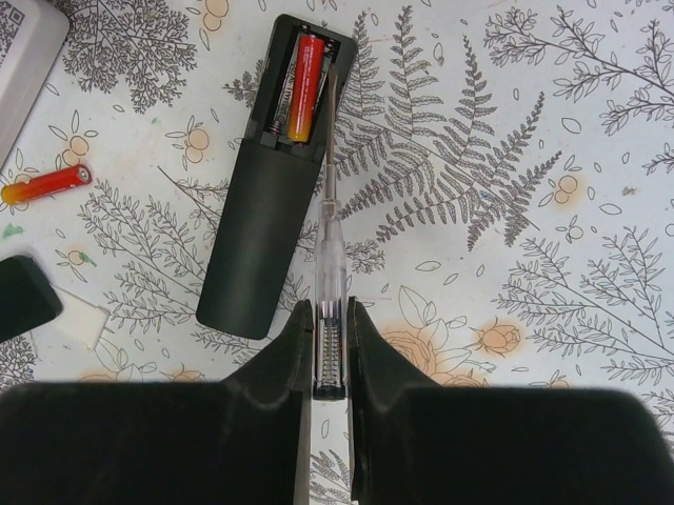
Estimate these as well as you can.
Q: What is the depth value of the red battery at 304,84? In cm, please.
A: 18 cm
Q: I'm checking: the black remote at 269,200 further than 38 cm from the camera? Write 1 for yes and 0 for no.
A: 0
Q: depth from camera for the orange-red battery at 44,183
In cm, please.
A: 20 cm
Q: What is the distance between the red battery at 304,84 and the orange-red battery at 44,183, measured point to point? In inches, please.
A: 5 in
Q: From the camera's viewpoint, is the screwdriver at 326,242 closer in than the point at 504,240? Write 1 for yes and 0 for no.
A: 1
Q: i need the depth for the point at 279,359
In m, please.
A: 0.09 m
